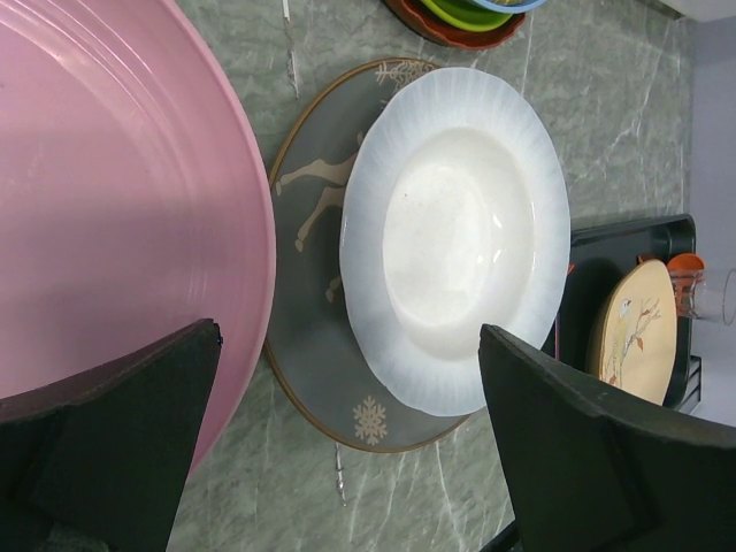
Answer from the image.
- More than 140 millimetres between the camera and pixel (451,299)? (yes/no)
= Yes
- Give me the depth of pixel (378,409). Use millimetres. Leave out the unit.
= 248
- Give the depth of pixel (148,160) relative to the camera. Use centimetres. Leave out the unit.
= 14.8
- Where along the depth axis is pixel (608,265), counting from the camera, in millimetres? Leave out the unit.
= 450
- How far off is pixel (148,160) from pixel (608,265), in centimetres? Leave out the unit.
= 43.8
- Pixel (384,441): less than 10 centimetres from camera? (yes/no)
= No
